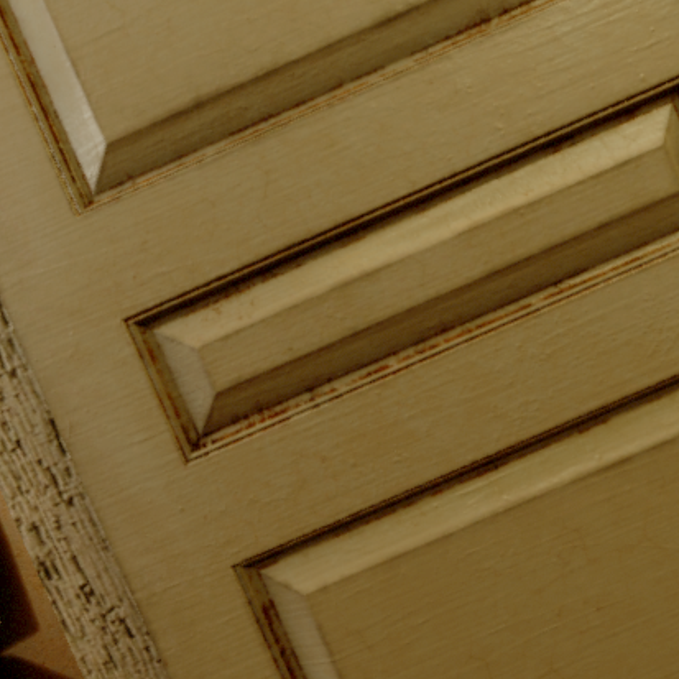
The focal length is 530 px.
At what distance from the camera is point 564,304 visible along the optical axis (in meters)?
0.74

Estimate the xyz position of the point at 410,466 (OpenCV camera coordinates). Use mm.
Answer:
(92, 173, 716)

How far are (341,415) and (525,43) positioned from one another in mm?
552

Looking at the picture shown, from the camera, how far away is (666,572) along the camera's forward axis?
0.74 metres

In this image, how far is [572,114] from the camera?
0.74 m

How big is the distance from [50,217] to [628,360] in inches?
31.5

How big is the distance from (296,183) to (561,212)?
0.36 metres

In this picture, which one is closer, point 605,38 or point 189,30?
point 189,30

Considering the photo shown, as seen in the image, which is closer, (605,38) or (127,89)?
(127,89)

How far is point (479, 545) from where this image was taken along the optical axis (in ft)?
2.37

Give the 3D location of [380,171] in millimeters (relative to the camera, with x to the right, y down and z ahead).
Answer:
(51, -223, 721)

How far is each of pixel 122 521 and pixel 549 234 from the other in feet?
2.28

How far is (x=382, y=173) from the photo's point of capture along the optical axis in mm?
721

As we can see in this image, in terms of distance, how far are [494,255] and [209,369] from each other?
0.41 meters

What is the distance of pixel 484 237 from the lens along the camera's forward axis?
731mm

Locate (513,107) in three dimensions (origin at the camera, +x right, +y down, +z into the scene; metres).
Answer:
(0.23, -0.31, 0.74)

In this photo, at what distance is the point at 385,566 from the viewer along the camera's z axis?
71 centimetres

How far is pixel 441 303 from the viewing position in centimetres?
73

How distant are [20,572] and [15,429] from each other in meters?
1.09

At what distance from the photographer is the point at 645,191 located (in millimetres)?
750
